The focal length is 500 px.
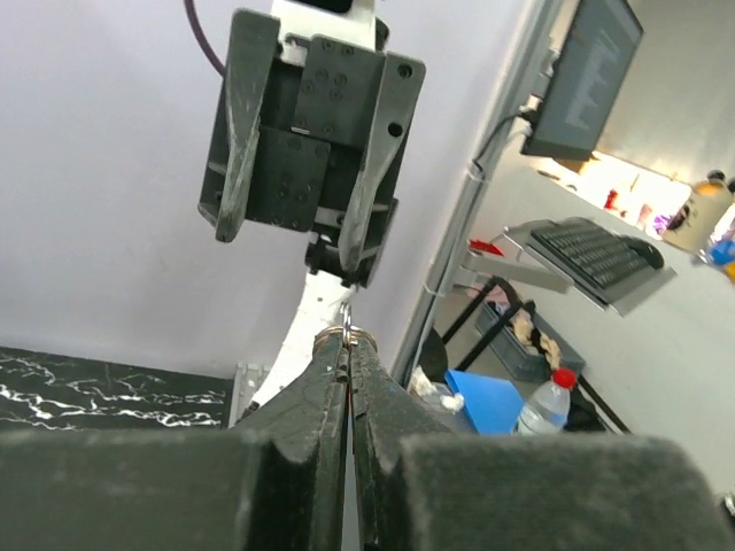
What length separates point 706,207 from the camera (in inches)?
98.15

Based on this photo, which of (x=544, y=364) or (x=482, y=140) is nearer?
(x=482, y=140)

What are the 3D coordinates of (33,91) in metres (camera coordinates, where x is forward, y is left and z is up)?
(0.654, 0.450, 0.249)

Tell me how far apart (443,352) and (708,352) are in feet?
5.37

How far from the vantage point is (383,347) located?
3.092 ft

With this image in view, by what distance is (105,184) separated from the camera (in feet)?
2.36

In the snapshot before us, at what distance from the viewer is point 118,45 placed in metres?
0.65

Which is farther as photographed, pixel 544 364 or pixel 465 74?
pixel 544 364

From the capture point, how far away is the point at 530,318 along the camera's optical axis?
318.2 centimetres

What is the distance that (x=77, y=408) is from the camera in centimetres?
71.4

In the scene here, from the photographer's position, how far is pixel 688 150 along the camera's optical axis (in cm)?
289.3

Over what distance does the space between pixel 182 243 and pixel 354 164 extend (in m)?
0.58

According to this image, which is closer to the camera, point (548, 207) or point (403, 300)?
point (403, 300)

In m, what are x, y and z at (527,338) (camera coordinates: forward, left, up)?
(2.898, -0.928, -0.363)

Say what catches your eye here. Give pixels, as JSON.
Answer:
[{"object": "metal ring", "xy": [346, 335]}]

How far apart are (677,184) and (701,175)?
0.417 feet

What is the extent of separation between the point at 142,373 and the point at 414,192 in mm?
544

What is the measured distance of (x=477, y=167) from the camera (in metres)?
0.77
